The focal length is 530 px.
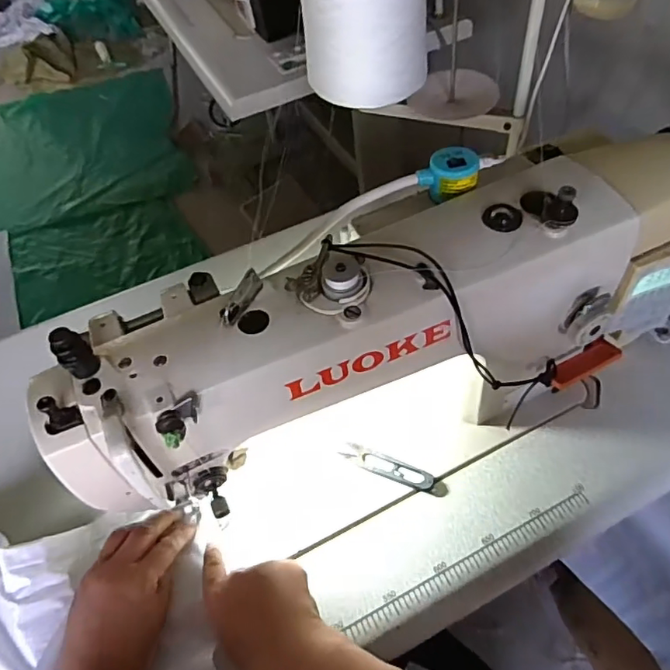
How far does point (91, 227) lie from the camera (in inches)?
79.54

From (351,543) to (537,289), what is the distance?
28.1 centimetres

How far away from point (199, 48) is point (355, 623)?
3.996ft

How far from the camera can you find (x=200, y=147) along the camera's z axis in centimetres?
223.4

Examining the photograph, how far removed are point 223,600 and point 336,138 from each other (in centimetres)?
148.3

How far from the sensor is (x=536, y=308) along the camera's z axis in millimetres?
426

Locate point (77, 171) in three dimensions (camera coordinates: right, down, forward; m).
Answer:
(-1.047, -0.662, 2.275)

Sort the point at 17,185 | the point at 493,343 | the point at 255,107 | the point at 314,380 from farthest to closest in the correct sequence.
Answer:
the point at 17,185 → the point at 255,107 → the point at 493,343 → the point at 314,380

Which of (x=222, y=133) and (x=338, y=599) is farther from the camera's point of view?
(x=222, y=133)

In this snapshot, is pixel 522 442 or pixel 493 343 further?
pixel 522 442

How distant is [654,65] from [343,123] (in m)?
0.941

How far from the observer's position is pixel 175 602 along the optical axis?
457mm

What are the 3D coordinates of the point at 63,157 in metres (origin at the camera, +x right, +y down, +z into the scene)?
(-1.140, -0.746, 2.355)

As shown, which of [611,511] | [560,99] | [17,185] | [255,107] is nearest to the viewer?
[611,511]

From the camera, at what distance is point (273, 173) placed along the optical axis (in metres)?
2.053

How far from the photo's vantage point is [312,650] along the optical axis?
0.368 m

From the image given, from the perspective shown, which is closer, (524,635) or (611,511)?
(611,511)

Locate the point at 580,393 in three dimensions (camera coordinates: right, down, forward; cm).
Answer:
(26.4, 6.3, 55.2)

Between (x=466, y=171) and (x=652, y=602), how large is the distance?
2.126 ft

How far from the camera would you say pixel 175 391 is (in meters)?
0.337

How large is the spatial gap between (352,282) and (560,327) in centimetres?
21.2

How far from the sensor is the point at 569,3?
61.0 centimetres

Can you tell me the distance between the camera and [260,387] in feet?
1.157
